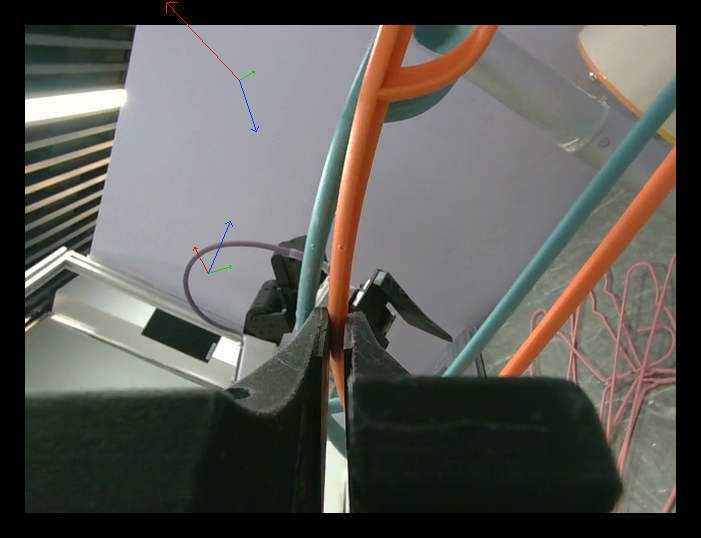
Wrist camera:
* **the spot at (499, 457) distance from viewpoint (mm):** 30
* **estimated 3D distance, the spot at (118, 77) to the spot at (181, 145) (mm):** 2655
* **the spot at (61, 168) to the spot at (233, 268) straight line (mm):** 2658
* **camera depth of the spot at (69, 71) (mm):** 2310
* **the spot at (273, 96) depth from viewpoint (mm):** 716
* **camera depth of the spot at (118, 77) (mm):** 2788
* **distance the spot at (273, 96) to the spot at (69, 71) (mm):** 2365
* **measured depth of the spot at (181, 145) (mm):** 779
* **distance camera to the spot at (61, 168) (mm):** 2763
